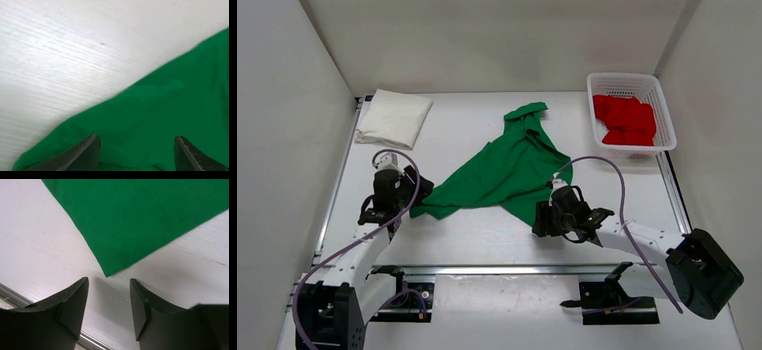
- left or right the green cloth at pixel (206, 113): Right
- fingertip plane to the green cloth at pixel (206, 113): 4.0 inches
